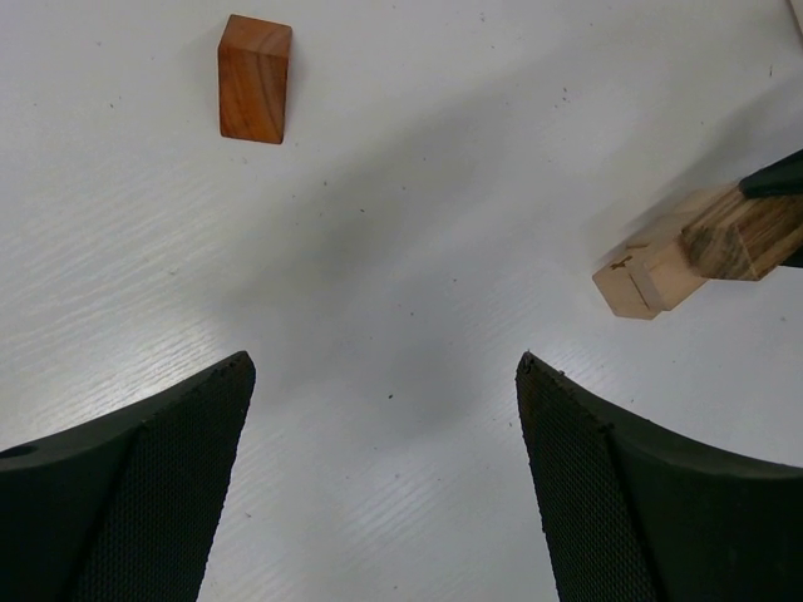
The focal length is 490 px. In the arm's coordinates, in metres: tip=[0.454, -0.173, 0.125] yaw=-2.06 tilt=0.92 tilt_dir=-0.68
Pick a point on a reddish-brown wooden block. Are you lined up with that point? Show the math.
Reddish-brown wooden block: pixel (255, 47)
Spot straight below the gripper: (341, 341)
Gap right in the picture ≈ -0.043 m
Gap up in the picture ≈ 0.131 m
Picture right, in the arm's axes = (cos(yaw), sin(yaw)) = (cos(-2.06), sin(-2.06)) = (-0.470, -0.883)
Picture up, in the arm's axes = (-sin(yaw), cos(yaw)) = (0.883, -0.470)
Move = gap right × picture right + gap up × picture up = -0.043 × (-0.470, -0.883) + 0.131 × (0.883, -0.470) = (0.136, -0.024) m
Goal = tip + move = (0.454, -0.173) + (0.136, -0.024) = (0.590, -0.197) m
Distance to move = √(0.136² + (-0.024)²) = 0.138 m
Lined up (within 0.02 m)? 0.138 ≥ 0.02, so no
